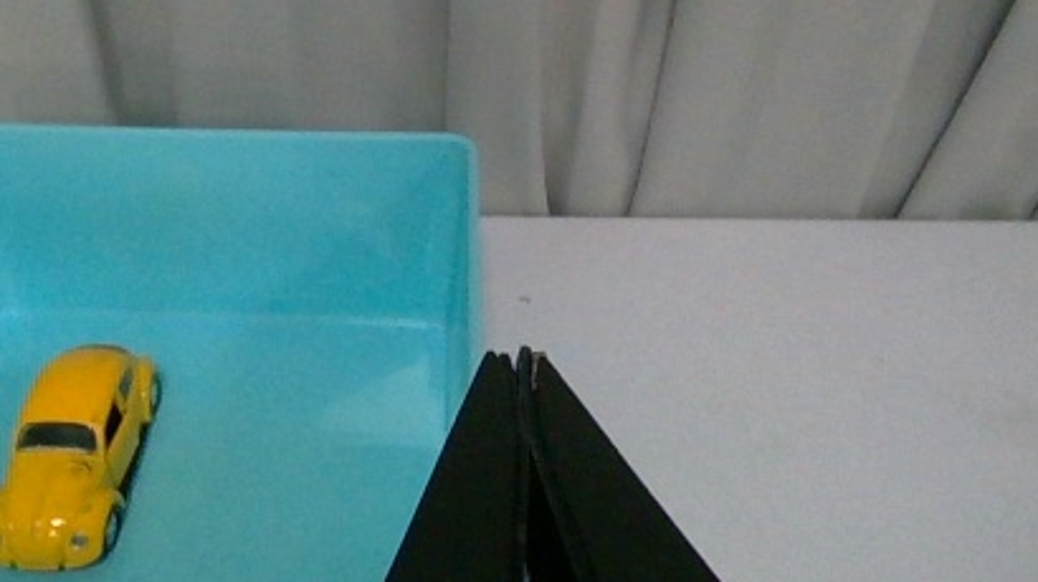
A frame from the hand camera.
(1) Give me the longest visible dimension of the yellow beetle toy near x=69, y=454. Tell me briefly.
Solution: 8.9 cm, roughly.
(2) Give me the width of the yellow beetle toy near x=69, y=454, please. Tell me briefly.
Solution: The yellow beetle toy near x=69, y=454: about 4.4 cm.
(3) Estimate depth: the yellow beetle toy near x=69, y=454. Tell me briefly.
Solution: The camera is 37.8 cm from the yellow beetle toy near x=69, y=454.
